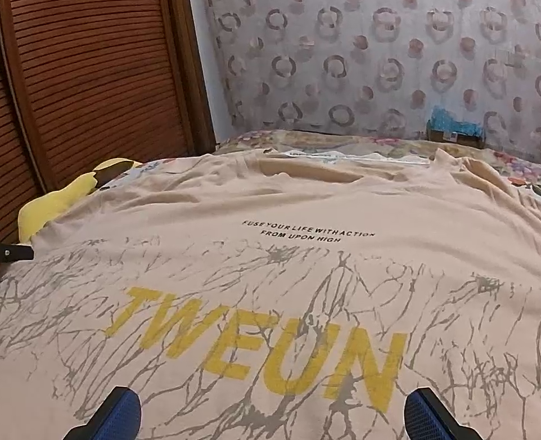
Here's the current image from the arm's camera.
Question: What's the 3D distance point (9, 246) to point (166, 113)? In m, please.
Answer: 1.094 meters

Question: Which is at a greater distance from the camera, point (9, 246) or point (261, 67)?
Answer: point (261, 67)

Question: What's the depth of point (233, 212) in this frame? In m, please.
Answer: 0.328 meters

